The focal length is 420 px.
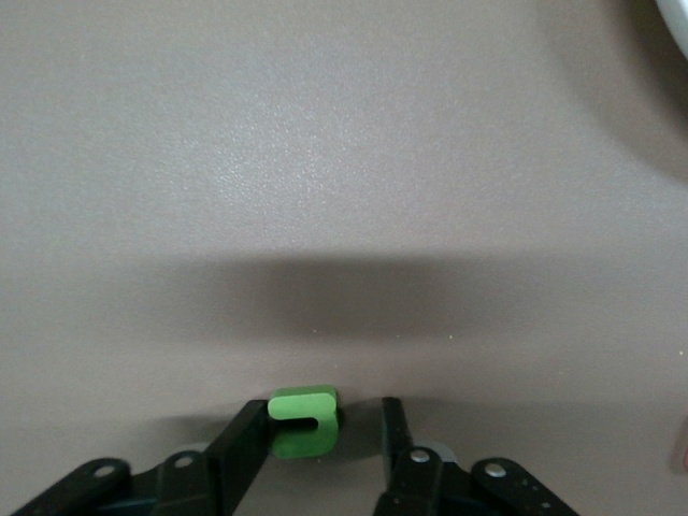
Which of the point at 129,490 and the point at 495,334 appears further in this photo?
the point at 495,334

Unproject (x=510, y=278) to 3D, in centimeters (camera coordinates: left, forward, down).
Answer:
(-6.0, 15.3, 0.6)

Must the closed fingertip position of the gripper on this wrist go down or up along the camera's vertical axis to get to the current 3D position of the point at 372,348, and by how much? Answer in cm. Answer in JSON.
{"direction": "up", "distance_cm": 3.1}

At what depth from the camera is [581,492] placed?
0.530ft

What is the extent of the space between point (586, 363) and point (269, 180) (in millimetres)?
136

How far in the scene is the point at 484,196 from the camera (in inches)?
5.89

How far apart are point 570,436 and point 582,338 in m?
0.039

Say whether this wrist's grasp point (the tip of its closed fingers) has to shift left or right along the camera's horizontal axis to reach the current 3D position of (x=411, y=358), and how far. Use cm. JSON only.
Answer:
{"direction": "right", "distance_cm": 3.4}

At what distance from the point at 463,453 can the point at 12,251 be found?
0.586ft

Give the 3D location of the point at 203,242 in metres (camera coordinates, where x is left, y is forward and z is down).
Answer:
(0.051, 0.146, -0.007)

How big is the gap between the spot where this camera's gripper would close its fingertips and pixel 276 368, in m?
0.031

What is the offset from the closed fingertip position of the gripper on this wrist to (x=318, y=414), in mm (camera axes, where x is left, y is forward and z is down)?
(0, -17, -8)

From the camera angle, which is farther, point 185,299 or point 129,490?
point 185,299

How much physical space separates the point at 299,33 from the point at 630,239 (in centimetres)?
14.1

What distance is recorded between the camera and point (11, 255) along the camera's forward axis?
0.144 meters

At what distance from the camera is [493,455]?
15.8cm

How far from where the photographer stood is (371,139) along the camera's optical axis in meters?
0.146

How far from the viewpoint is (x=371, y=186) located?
148 mm

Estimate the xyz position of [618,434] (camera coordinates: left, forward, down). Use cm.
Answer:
(-10.5, 16.0, 6.7)

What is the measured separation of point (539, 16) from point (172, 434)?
0.654ft

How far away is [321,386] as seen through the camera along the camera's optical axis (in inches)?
6.00

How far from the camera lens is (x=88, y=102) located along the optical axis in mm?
140

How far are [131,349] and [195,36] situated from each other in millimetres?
111

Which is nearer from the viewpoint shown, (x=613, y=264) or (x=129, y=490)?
(x=129, y=490)

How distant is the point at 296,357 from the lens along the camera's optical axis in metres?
0.151
